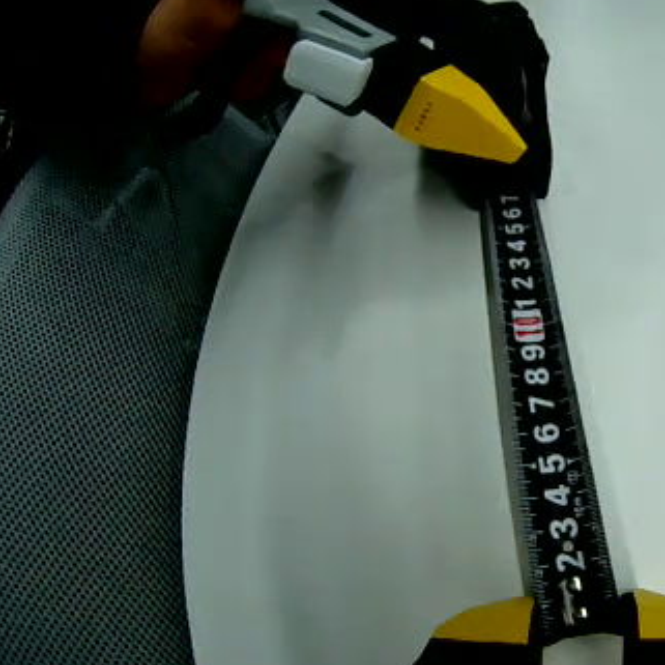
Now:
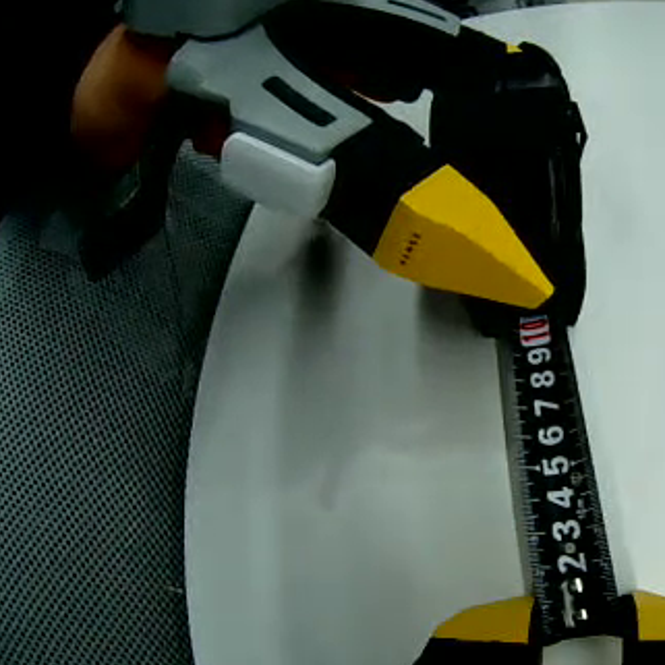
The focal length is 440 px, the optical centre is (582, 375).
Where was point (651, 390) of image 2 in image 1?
[609, 242]
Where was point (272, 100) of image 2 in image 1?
[326, 21]
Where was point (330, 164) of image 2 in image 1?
[369, 60]
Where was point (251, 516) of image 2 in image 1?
[259, 366]
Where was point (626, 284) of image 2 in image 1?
[591, 177]
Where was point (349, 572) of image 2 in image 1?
[342, 393]
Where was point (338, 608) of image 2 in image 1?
[328, 427]
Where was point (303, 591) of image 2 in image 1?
[298, 418]
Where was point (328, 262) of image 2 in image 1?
[343, 178]
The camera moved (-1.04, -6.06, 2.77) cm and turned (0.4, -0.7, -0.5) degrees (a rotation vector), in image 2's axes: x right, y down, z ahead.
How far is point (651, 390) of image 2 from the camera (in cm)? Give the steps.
In image 1: (609, 242)
Lens distortion: small
Corrected for the turn = (609, 242) rotated by (-0.4, 0.7, 0.5) degrees = (615, 245)
Parallax in y = 245 - 390 = -145 px
Pixels from centre = 245 - 375 = -130 px
Depth = (focal length * move down - pixels from centre * move ahead) / parallax = (440 * (-6.06) - (-130) * 2.77) / (-145) = (-2666.4 - (-360.1)) / (-145) = -2306.3 / (-145) = 15.9 cm
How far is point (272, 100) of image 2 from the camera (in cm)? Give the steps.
In image 1: (326, 21)
Lens distortion: too large to triangulate
Depth by eye ~ 8.1 cm
